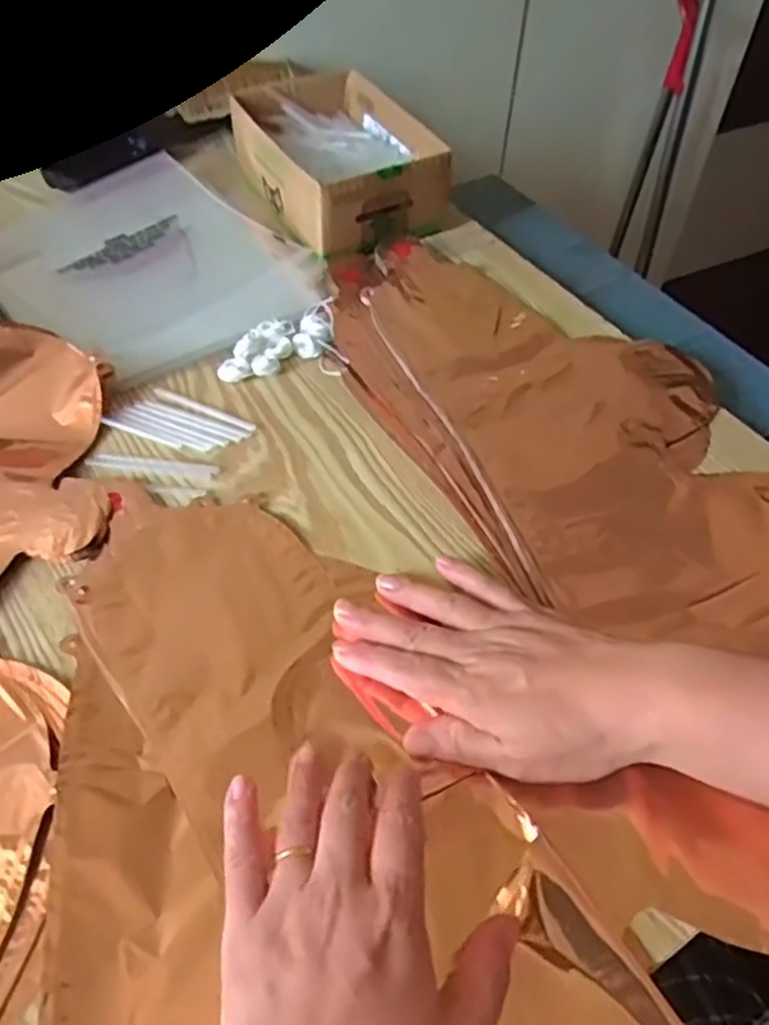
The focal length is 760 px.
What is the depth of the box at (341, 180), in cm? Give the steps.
Edges: (239, 160), (452, 160)
Physical size ~ 19.1 cm
Size in pixels = 452 - 239 = 213 px
Depth = focal length * physical size / size in pixels = 760 * 19.1 / 213 = 68.2 cm
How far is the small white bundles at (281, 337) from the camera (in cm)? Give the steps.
Edges: (216, 369), (334, 339)
Physical size ~ 8.7 cm
Size in pixels = sqrt((334 - 216)**2 + (369 - 339)**2) = 122 px
Depth = focal length * physical size / size in pixels = 760 * 8.7 / 122 = 54.2 cm
